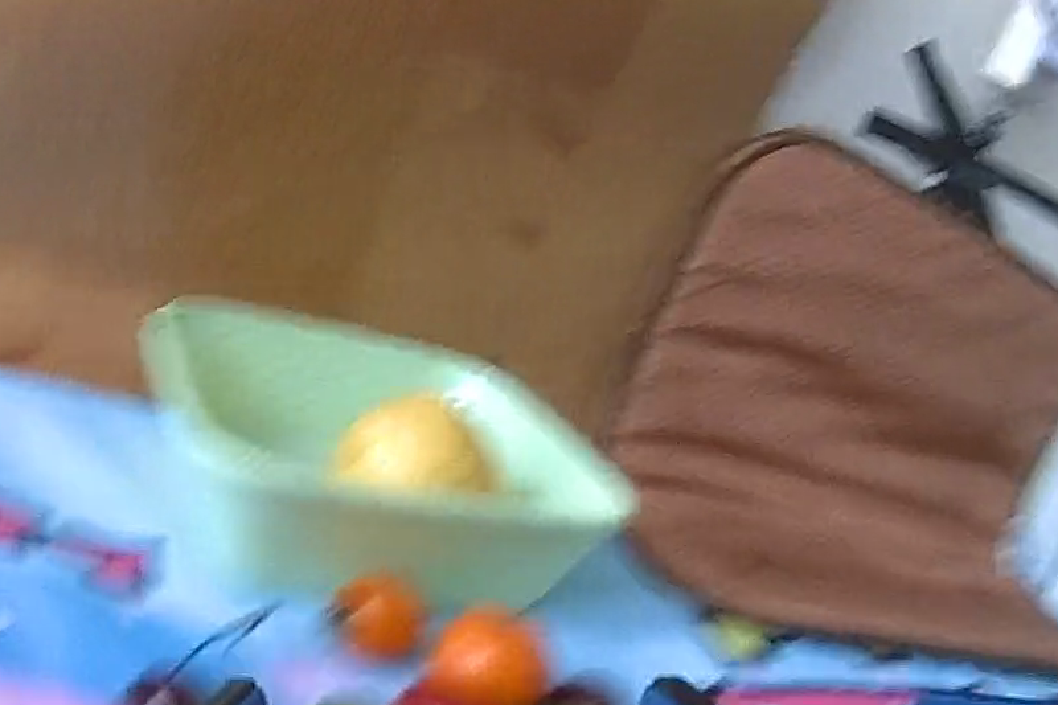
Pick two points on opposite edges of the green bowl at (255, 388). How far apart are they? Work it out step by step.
Actual size ≈ 16.5 cm
Edges: (171, 431), (629, 519)
Size in pixels = √((629 - 171)² + (519 - 431)²) = 466 px
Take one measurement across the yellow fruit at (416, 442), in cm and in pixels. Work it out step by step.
Actual size ≈ 5.2 cm
Edges: (340, 441), (481, 444)
Size in pixels = √((481 - 340)² + (444 - 441)²) = 141 px
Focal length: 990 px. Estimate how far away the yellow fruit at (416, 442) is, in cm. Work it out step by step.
Distance = focal length · actual size / size in pixels = 990 · 5.2 / 141 = 36.5 cm
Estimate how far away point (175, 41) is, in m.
0.399
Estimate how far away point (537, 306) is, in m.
0.521
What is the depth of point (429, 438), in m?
0.358
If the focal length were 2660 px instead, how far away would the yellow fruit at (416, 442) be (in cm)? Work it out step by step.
Distance = focal length · actual size / size in pixels = 2660 · 5.2 / 141 = 98.1 cm
